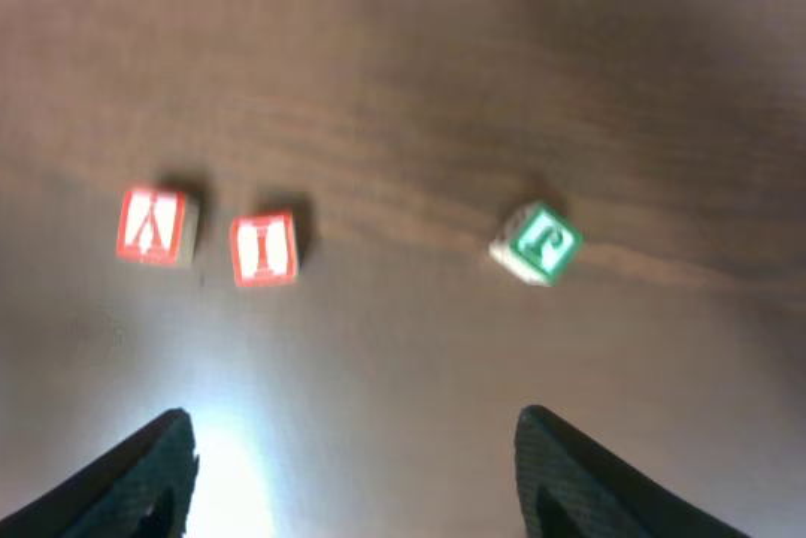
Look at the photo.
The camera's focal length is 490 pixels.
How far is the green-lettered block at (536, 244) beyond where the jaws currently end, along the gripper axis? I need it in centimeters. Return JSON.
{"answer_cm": 16.2}
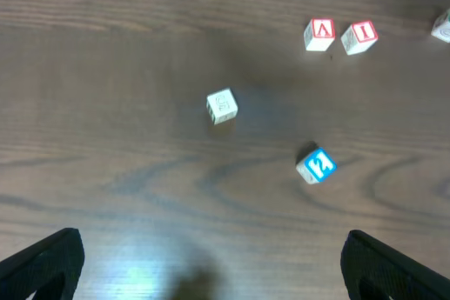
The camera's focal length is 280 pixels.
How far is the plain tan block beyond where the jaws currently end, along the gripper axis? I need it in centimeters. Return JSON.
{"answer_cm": 25.7}
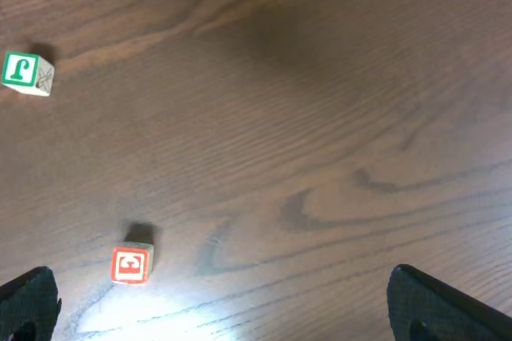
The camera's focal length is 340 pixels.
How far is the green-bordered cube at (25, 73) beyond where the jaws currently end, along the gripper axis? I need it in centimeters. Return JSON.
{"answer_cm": 23.1}
